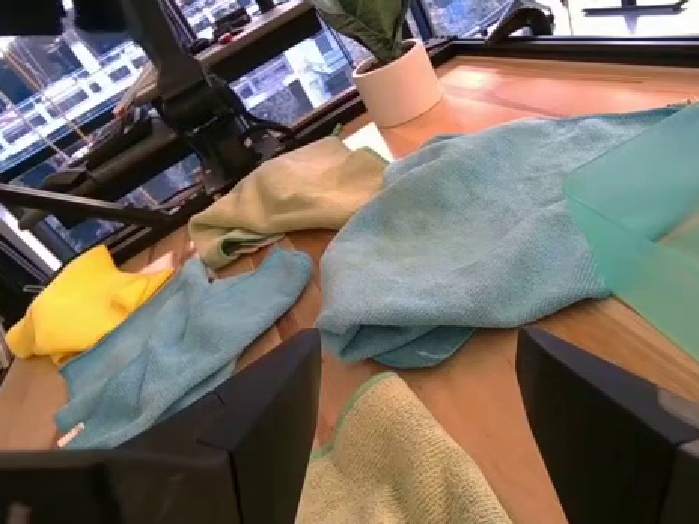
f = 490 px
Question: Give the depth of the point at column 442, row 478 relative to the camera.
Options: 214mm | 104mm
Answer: 214mm

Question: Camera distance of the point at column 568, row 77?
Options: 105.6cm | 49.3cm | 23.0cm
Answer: 49.3cm

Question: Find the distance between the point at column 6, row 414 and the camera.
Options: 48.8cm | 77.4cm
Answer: 48.8cm

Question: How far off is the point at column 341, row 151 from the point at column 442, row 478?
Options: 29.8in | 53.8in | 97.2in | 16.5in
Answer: 16.5in

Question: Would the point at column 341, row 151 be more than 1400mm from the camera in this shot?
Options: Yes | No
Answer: No

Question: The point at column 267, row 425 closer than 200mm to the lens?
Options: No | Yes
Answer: Yes

